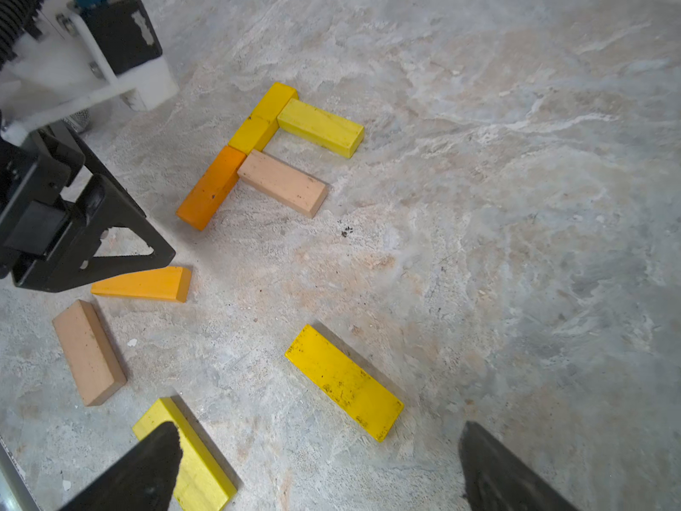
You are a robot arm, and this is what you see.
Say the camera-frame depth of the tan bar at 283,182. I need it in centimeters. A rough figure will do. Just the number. 28
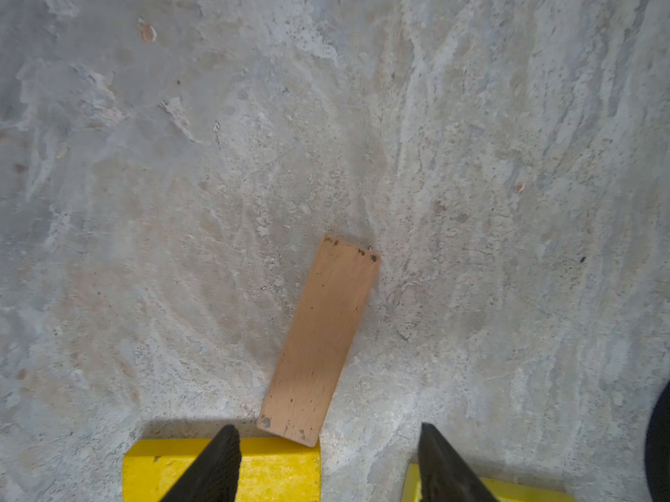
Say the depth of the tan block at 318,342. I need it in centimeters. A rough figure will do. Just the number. 14
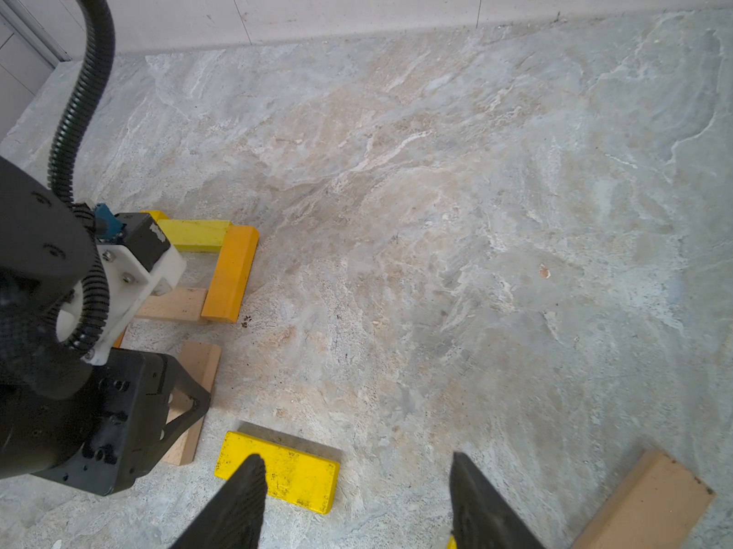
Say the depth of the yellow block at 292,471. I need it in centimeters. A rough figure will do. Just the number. 22
